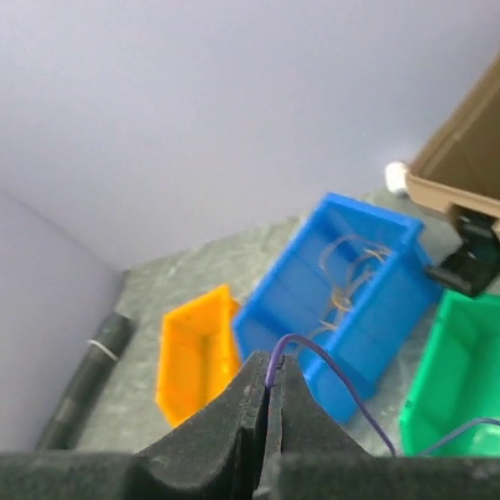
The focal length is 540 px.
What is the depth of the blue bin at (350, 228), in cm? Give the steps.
Physical size ≈ 17.7 cm
Opposite edges: (281, 255), (404, 340)
Size in pixels = sqrt((404 - 281)^2 + (340 - 255)^2) = 150 px
Depth = focal length * physical size / size in pixels = 540 * 17.7 / 150 = 63.7 cm
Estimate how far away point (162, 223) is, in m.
0.951
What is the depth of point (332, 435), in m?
0.087
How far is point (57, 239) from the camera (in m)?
1.009
